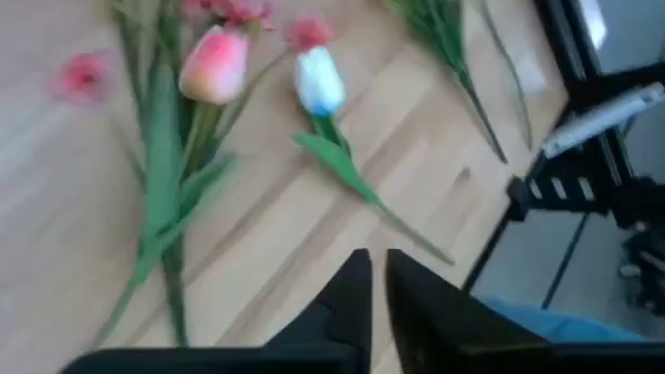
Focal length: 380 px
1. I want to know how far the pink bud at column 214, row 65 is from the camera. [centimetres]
22.2cm.
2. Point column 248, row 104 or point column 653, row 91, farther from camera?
Point column 653, row 91.
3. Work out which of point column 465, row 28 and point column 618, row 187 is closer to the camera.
Point column 465, row 28.
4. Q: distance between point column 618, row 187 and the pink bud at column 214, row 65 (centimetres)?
65.6cm.
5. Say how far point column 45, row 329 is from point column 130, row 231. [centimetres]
6.5cm.
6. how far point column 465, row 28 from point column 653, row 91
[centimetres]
27.0cm.
